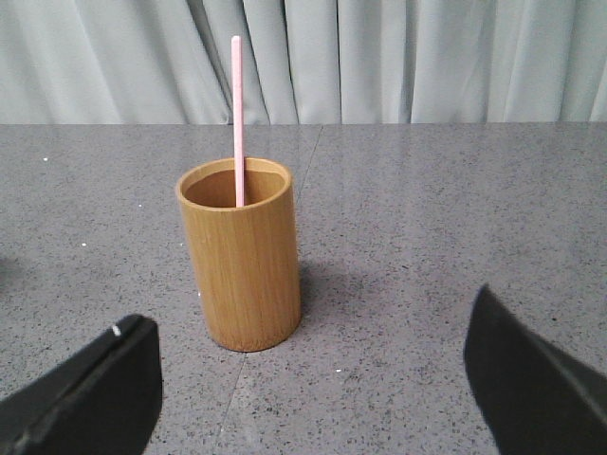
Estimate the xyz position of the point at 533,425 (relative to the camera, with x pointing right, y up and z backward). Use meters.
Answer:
(0.042, -0.038, -0.086)

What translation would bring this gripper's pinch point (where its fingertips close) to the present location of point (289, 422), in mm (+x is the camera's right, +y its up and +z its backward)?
(-10, -104, -194)

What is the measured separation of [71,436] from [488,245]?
43.8 centimetres

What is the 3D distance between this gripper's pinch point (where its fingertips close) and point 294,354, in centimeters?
25.3

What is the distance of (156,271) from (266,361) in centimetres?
16.5

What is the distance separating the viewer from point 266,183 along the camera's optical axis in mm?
356

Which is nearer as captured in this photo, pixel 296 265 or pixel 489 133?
pixel 296 265

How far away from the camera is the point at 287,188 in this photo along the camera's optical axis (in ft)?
1.04

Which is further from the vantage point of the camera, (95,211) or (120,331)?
(95,211)

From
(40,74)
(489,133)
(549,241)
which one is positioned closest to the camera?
(549,241)

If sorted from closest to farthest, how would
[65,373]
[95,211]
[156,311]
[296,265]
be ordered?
[65,373]
[296,265]
[156,311]
[95,211]

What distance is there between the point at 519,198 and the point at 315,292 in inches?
10.60

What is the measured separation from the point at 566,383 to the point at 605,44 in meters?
0.71

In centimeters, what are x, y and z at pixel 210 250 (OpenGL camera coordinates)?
(-6.0, -2.3, -31.2)

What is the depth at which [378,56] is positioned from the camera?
0.70 meters

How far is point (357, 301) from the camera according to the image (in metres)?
0.40

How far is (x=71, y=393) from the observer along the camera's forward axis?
7.9cm

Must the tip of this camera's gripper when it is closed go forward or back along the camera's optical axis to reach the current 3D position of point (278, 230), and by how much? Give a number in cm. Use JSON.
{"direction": "forward", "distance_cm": 19.9}

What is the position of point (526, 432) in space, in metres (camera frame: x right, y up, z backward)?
(0.042, -0.040, -0.088)

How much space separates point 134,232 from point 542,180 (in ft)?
1.55

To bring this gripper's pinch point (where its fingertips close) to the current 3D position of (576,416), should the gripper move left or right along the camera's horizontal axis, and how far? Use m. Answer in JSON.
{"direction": "right", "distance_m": 0.039}

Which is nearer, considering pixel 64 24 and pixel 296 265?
pixel 296 265

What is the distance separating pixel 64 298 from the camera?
0.43 m

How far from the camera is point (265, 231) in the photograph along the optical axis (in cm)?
30.8

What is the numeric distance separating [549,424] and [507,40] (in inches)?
27.11

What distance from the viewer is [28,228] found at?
540mm

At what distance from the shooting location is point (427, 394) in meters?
0.32
